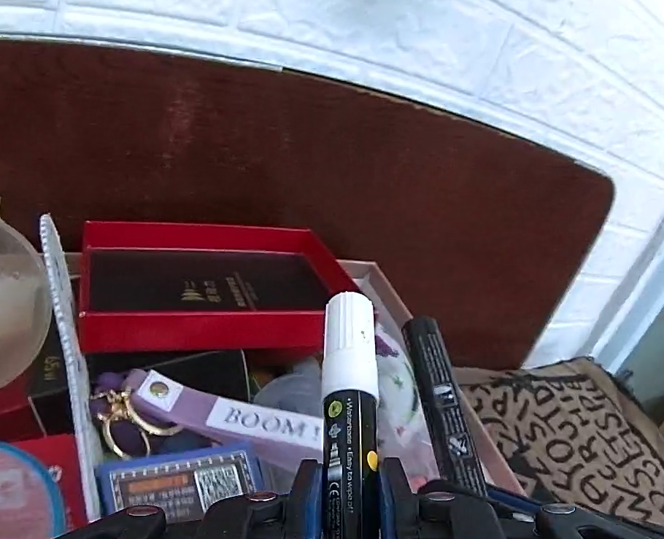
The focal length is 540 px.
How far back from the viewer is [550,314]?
54.8 centimetres

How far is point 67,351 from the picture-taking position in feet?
0.550

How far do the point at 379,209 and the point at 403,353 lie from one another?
12.0 centimetres

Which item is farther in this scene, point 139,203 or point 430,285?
point 430,285

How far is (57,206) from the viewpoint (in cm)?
28.1

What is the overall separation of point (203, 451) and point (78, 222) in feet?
0.563

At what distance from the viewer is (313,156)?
13.22 inches

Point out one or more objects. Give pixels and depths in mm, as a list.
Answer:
- white-capped marker [347,388]: 155 mm
- red case [207,293]: 273 mm

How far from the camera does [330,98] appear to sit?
1.042ft

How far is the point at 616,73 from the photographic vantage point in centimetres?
44.4

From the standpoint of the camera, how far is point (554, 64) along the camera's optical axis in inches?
16.13

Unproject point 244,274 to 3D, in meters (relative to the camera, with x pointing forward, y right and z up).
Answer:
(0.299, -0.048, -0.002)

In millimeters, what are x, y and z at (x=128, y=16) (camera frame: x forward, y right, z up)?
(263, -111, 143)

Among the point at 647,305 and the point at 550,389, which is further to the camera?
the point at 647,305

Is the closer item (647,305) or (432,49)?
(432,49)

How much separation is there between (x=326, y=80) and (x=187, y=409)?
8.05 inches

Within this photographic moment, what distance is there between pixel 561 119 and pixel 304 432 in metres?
0.385

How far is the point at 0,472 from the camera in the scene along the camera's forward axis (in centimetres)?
16.0
